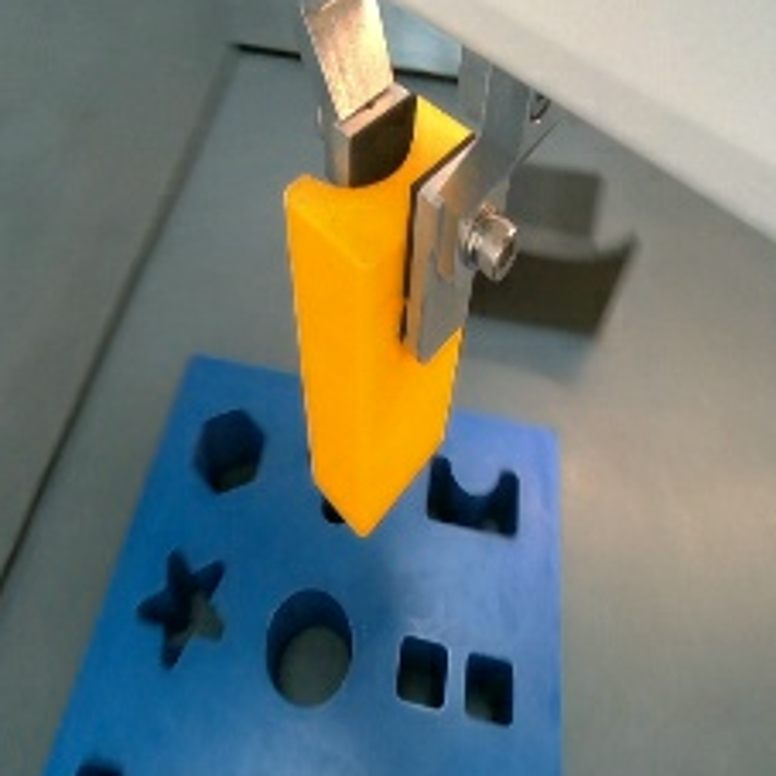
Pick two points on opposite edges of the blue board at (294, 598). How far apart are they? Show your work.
Real size ≈ 23.0 cm
Opposite edges: (107, 598), (558, 598)
Size in pixels = 558 − 107 = 451 px
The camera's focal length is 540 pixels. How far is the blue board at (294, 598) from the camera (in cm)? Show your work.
Depth = focal length × real size ÷ size in pixels = 540 × 23.0 ÷ 451 = 27.5 cm
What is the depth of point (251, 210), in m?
0.465
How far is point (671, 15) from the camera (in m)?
0.061
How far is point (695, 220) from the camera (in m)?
0.469
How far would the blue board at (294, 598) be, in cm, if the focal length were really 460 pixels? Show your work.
Depth = focal length × real size ÷ size in pixels = 460 × 23.0 ÷ 451 = 23.5 cm
